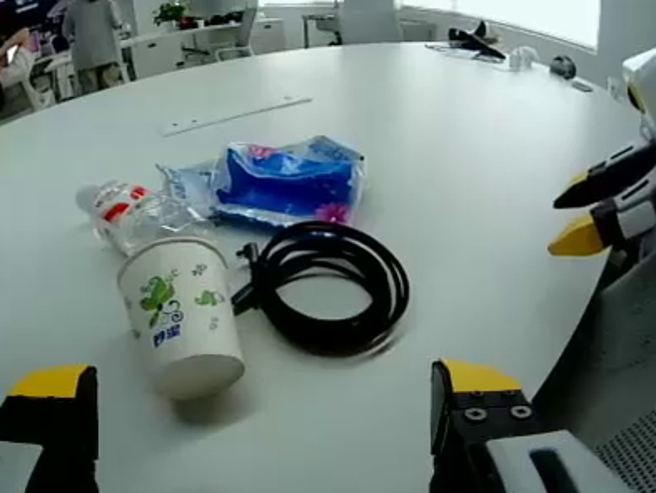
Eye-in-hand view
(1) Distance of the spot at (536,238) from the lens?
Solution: 31.6 cm
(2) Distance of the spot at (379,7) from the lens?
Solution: 262.6 cm
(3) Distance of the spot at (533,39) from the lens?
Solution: 173.0 cm
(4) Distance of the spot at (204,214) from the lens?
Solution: 31.1 cm
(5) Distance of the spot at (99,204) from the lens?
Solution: 25.2 cm
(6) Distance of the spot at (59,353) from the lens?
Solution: 19.1 cm
